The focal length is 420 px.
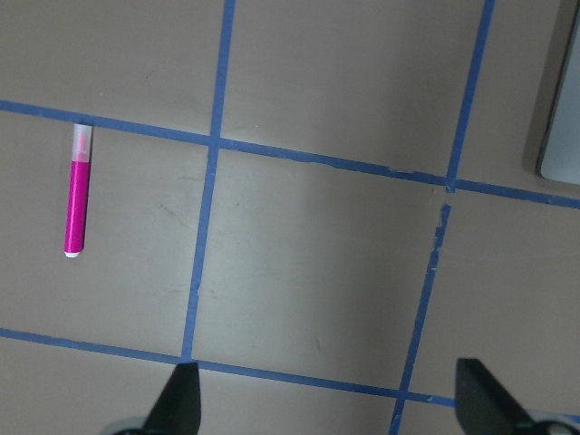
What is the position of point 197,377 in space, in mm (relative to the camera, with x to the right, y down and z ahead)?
(-32, 53, 140)

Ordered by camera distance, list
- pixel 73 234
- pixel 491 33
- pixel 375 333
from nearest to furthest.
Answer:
pixel 491 33 < pixel 73 234 < pixel 375 333

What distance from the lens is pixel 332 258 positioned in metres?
0.41

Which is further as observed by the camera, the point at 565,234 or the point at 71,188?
the point at 565,234

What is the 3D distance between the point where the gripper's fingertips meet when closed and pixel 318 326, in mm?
265

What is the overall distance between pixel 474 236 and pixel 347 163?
0.14 meters

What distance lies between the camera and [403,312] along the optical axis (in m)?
0.42

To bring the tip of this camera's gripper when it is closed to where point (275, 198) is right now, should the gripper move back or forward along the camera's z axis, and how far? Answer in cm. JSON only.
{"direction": "forward", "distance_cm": 23.0}

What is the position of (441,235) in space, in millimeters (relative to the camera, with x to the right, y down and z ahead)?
(144, 15, 405)

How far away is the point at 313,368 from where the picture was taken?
430mm

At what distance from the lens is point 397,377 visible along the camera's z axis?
437 millimetres

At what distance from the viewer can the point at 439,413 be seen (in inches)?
17.61

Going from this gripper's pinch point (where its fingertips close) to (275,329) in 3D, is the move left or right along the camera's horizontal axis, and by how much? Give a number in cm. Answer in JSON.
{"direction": "left", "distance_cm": 2.9}

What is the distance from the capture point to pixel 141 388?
42.8 centimetres

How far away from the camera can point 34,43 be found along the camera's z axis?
0.36 m

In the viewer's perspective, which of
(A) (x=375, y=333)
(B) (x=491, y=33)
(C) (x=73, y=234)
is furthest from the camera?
(A) (x=375, y=333)

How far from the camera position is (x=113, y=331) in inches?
16.30

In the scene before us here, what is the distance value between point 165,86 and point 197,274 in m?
0.17

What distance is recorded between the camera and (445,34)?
1.198 feet

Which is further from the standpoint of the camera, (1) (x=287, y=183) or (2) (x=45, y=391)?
(2) (x=45, y=391)

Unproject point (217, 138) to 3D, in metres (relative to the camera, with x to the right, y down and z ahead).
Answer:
(-0.067, -0.073, 0.377)

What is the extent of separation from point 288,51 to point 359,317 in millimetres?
260

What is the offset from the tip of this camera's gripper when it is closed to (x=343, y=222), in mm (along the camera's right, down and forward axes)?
(36, -54, 238)

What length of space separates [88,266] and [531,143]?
0.43 metres

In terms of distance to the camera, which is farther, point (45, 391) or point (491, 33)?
point (45, 391)

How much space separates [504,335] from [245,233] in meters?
0.28

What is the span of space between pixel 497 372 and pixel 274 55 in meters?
0.39
